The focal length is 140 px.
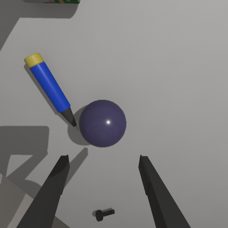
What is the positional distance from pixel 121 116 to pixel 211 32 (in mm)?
129

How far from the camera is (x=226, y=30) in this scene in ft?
0.492

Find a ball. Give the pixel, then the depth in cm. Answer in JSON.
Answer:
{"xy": [102, 123], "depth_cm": 13.5}

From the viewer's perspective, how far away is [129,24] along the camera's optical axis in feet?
0.469

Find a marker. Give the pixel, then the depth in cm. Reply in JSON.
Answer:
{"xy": [50, 86], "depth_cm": 15.2}

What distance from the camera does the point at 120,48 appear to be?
0.502 ft

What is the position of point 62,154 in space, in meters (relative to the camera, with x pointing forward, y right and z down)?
(0.222, -0.086, 0.068)

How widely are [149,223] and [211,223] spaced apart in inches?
5.47

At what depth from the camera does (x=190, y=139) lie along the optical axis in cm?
21.4

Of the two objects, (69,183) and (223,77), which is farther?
(69,183)

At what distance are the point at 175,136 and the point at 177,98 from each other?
0.204 feet

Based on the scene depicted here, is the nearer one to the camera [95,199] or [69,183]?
[69,183]

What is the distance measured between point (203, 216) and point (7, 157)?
417mm

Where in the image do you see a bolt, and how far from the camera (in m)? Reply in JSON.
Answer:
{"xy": [102, 214], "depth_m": 0.285}

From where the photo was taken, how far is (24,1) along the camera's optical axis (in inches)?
4.63

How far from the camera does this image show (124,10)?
0.451 feet

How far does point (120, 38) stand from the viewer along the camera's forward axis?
14.9 centimetres

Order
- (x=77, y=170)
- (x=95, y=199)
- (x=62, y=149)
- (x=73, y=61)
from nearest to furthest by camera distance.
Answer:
(x=73, y=61) → (x=62, y=149) → (x=77, y=170) → (x=95, y=199)

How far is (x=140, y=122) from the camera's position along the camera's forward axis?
19.8cm

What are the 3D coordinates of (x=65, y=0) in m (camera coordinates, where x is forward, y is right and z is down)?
(0.118, -0.043, -0.100)
